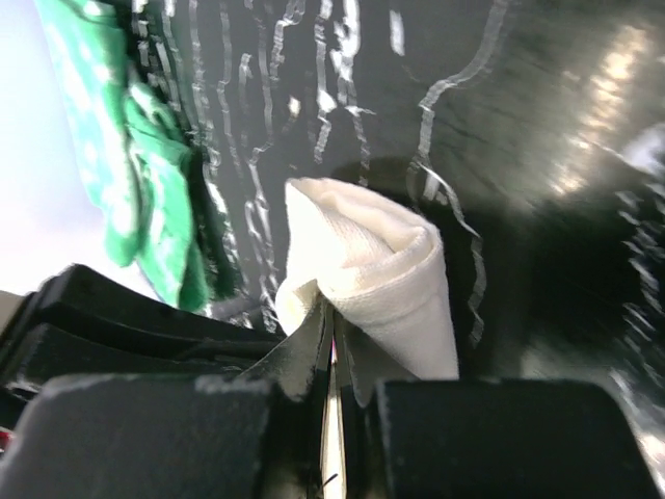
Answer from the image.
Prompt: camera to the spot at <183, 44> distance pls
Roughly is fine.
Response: 221 millimetres

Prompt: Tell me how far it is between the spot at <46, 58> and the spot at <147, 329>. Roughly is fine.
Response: 470 millimetres

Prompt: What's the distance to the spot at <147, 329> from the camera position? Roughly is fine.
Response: 159 millimetres

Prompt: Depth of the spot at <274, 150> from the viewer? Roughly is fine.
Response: 182 millimetres

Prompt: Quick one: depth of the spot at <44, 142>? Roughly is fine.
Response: 504 millimetres

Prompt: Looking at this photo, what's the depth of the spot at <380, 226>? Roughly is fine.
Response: 119 millimetres

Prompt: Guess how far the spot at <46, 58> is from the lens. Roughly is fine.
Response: 460 millimetres

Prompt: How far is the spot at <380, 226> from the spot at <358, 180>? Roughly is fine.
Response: 30 millimetres

